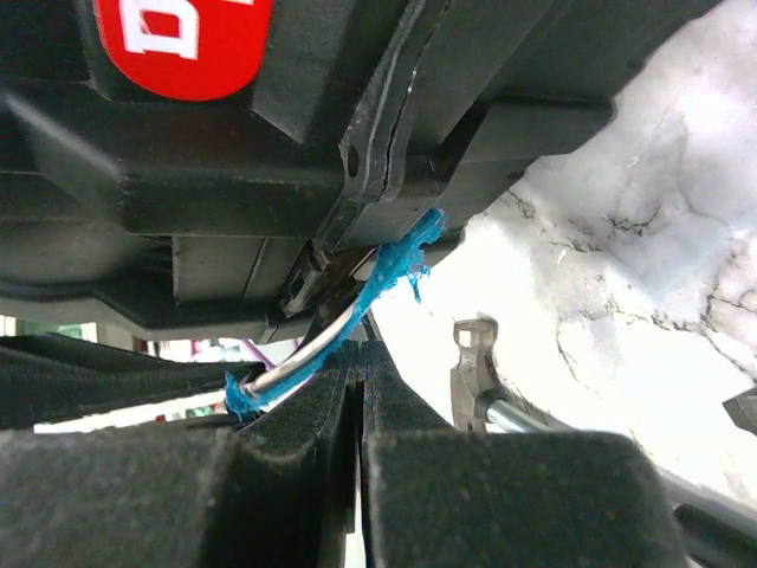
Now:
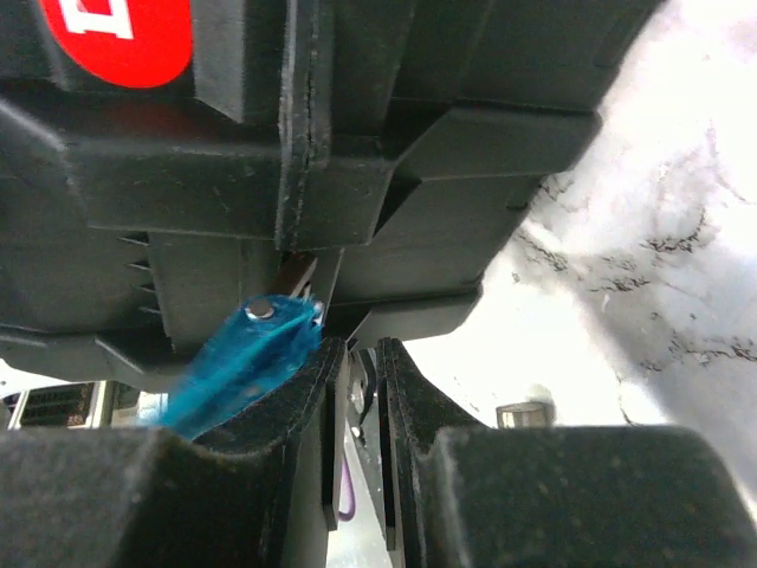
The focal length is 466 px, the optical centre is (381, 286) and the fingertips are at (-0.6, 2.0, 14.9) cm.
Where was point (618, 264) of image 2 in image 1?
[579, 228]
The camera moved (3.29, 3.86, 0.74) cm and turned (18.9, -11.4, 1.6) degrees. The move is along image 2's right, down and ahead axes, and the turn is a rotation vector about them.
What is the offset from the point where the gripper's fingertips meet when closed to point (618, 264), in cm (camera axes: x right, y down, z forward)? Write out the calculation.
Same point in image 1: (579, 228)
Lens distortion: small
With the camera's turn undone = (579, 228) rotated by (-18.9, 11.4, -1.6) degrees = (705, 378)
Disparity in y = 378 - 264 = 114 px
Pixels from centre = 378 - 286 = 92 px
Depth = (focal length * move down - pixels from centre * move ahead) / disparity = (466 * 3.86 - 92 * 0.74) / 114 = (1798.76 - 68.08) / 114 = 1730.68 / 114 = 15.2 cm
Right of the camera = (x - centre x) * depth / focal length = (618 - 381) * 15.2 / 466 = 7.7 cm
Down from the camera = (y - centre y) * depth / focal length = (264 - 286) * 15.2 / 466 = -0.7 cm
Offset = (right, down, depth) - fingertips = (7.7, -0.7, 15.2) - (-0.6, 2.0, 14.9) = (8.3, -2.7, 0.3) cm
Would the fingertips close on that exact spot? no
